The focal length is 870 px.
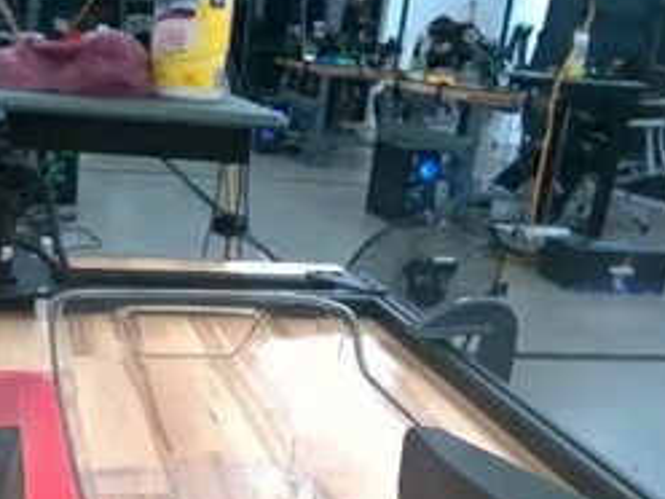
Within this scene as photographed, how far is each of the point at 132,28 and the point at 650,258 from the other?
11.957 ft

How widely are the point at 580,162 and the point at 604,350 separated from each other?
4.169 feet

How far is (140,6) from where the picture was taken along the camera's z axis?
123.7 cm

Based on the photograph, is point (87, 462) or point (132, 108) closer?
point (87, 462)

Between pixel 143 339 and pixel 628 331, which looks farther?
pixel 628 331

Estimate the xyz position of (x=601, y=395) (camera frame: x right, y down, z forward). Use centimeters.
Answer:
(85.0, 48.5, 305.0)

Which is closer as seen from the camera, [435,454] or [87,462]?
[435,454]

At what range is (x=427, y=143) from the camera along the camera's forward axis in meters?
4.586

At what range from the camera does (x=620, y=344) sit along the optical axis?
358.3cm

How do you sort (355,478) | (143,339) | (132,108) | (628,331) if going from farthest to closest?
1. (628,331)
2. (132,108)
3. (143,339)
4. (355,478)

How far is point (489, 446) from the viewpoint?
60.1cm

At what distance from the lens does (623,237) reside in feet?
15.631

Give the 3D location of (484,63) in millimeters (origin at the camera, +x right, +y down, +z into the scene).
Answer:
(744, -959, 4882)

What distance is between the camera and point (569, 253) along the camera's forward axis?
427.6 centimetres

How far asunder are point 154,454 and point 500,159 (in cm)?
454.9

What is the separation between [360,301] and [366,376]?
0.519 ft

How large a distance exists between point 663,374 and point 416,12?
2.910m

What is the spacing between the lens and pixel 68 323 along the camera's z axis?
699 millimetres

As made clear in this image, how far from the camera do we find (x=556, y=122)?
4354 mm

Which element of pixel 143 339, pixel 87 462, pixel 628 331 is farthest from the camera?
pixel 628 331

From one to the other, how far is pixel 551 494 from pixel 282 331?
682 mm

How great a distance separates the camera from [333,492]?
507mm

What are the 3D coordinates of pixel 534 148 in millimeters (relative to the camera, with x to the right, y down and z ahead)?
(919, -465, 4479)
